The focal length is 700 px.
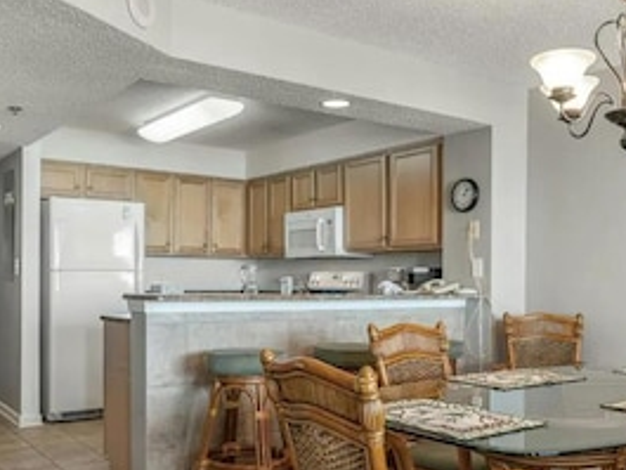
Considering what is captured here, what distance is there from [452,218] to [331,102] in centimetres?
124

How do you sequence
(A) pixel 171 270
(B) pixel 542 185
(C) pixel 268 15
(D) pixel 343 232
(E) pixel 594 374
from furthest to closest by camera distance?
(A) pixel 171 270 → (D) pixel 343 232 → (B) pixel 542 185 → (C) pixel 268 15 → (E) pixel 594 374

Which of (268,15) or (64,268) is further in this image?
(64,268)

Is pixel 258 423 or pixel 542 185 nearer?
pixel 258 423

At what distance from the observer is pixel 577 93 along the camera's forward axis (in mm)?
2410

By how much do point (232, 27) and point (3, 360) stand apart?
3.63 m

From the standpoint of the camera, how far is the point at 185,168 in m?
6.48

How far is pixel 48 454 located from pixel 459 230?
2957 mm

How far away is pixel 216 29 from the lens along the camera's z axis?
3.25 m

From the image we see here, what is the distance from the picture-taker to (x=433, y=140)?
15.7 feet

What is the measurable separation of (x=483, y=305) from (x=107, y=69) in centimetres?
254

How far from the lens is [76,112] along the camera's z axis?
13.8ft

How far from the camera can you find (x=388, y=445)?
2147 millimetres

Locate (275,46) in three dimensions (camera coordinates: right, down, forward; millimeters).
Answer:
(-184, -906, 3452)

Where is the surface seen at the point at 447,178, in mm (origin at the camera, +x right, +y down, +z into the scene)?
(898, -366, 4680)

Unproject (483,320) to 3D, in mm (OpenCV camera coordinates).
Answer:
(1053, 537, 4280)

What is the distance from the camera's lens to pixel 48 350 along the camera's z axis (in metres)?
5.14

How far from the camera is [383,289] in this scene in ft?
14.7

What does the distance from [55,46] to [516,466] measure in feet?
8.02

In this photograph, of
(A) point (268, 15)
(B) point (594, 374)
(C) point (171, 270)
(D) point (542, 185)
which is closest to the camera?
(B) point (594, 374)

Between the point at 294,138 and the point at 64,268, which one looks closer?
the point at 64,268

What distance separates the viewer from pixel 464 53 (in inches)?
154

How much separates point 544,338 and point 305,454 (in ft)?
8.14
